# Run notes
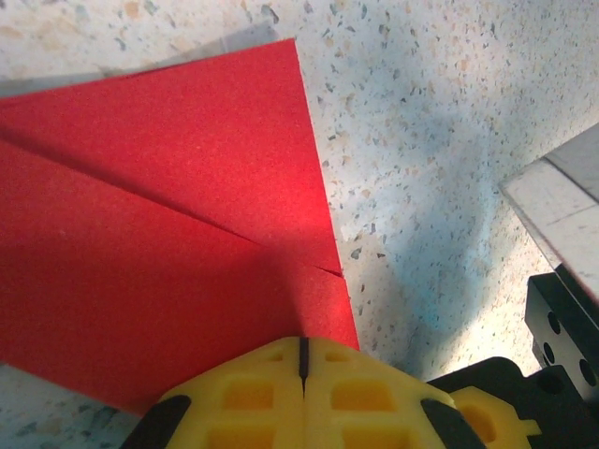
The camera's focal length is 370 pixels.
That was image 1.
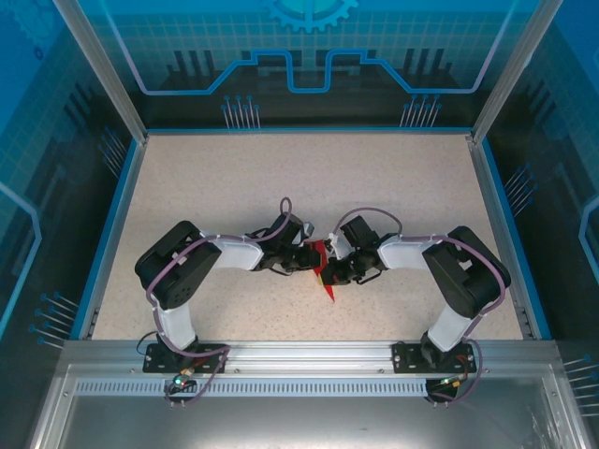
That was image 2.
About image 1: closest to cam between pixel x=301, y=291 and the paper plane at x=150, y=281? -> the paper plane at x=150, y=281
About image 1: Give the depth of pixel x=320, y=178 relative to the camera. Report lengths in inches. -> around 3.6 inches
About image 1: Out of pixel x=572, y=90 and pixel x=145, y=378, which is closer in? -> pixel x=145, y=378
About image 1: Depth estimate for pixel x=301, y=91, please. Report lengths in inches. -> around 3.2 inches
